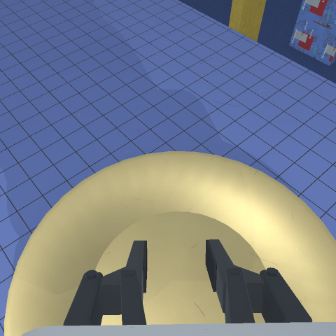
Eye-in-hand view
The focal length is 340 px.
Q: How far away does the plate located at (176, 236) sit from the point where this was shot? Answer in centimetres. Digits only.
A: 18.5
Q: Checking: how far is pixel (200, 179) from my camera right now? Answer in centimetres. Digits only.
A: 19.9
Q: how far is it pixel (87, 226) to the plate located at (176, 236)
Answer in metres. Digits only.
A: 0.048
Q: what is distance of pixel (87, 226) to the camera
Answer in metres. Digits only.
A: 0.181
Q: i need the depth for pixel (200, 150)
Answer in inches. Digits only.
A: 9.0
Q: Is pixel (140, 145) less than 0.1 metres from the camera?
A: no
